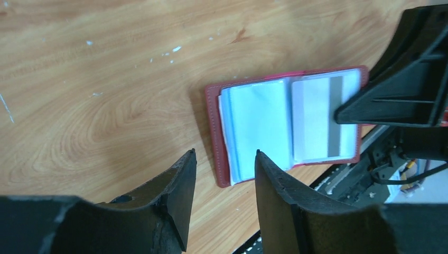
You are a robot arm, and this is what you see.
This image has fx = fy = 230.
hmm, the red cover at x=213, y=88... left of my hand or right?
left

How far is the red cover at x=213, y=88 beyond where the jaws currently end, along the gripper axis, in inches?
3.3

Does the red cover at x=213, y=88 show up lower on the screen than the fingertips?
no

